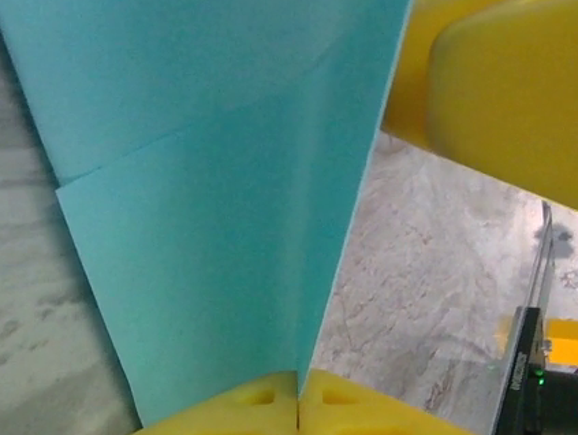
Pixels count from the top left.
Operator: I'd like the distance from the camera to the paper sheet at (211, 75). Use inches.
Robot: The camera is separated from the paper sheet at (211, 75) by 3.3 in.
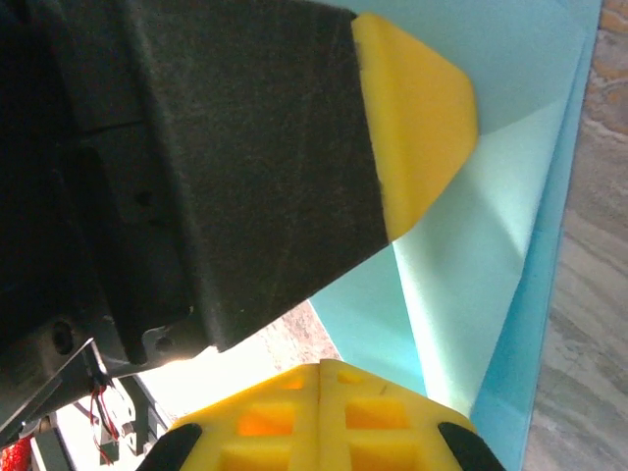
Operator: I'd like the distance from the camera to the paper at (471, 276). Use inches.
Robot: The camera is separated from the paper at (471, 276) by 3.7 in.
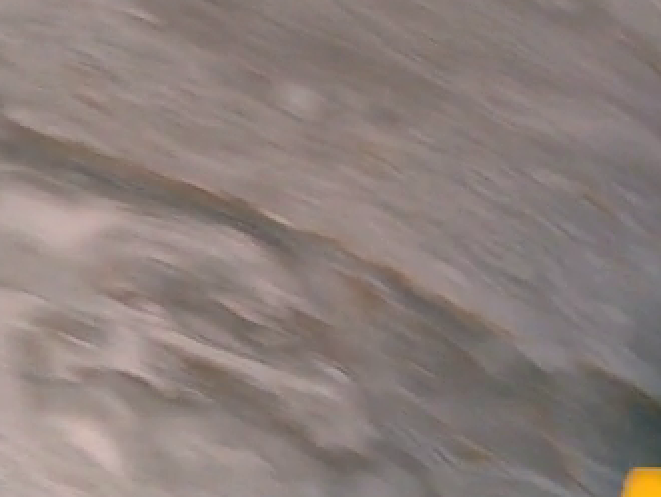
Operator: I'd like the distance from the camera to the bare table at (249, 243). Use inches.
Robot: The camera is separated from the bare table at (249, 243) by 9.0 in.
